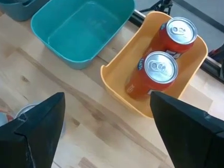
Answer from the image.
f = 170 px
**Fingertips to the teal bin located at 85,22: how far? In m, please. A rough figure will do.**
0.35m

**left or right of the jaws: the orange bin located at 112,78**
right

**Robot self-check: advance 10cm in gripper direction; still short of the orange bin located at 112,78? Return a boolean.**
true

